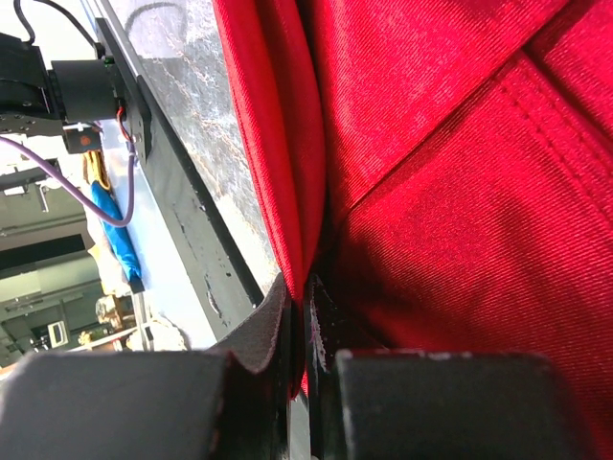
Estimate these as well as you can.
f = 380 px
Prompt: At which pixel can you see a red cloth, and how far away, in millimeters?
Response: (450, 192), 91 millimeters

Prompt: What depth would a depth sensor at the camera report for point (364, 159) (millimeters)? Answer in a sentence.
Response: The camera is 111 millimeters from point (364, 159).

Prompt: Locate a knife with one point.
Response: I can't find the knife in this picture.

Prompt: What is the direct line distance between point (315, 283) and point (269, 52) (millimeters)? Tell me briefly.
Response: Best guess: 76 millimeters.

